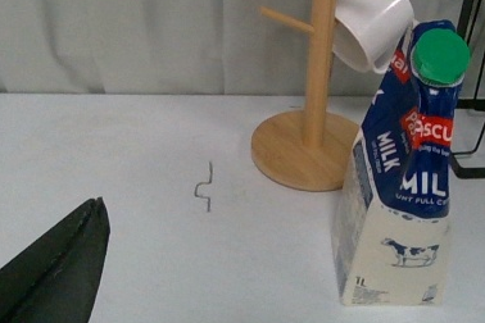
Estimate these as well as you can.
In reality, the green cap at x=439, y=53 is 2.9 cm wide.
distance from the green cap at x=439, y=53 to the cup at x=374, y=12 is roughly 18.3 cm
